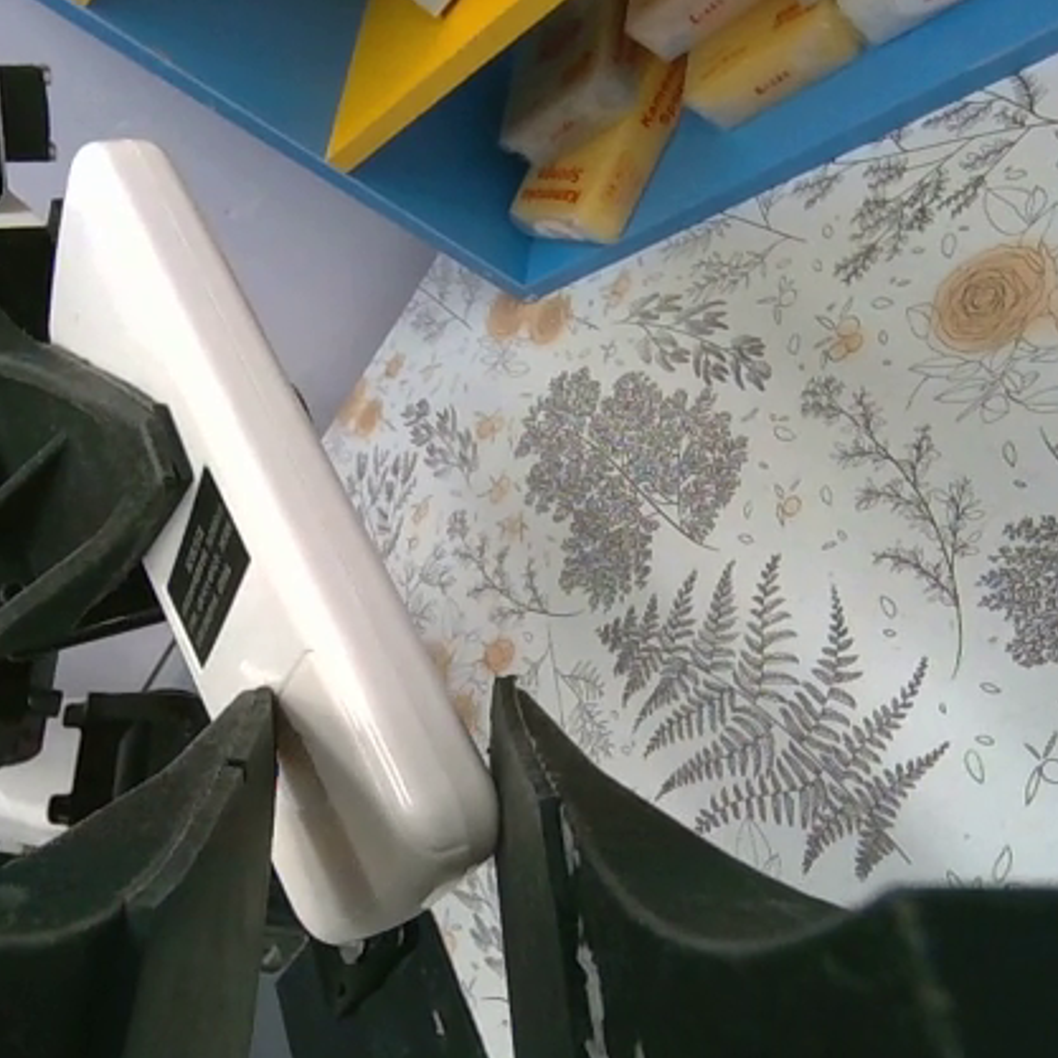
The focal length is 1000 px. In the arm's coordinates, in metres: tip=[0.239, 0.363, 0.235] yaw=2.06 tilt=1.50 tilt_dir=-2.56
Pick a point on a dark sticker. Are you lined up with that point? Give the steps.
Dark sticker: pixel (206, 574)
Going straight down, the gripper lands at: (1054, 934)
Offset right in the image ≈ -0.013 m
Offset up in the image ≈ 0.022 m
Image right, in the arm's axes = (cos(yaw), sin(yaw)) = (cos(2.06), sin(2.06)) = (-0.470, 0.883)
Image up, in the arm's axes = (-sin(yaw), cos(yaw)) = (-0.883, -0.470)
Move = offset right × image right + offset up × image up = -0.013 × (-0.470, 0.883) + 0.022 × (-0.883, -0.470) = (-0.013, -0.022) m
New position = tip + move = (0.239, 0.363) + (-0.013, -0.022) = (0.226, 0.341) m
Distance to move = √((-0.013)² + (-0.022)²) = 0.026 m
Lined up (within 0.02 m)? 0.026 ≥ 0.02, so no
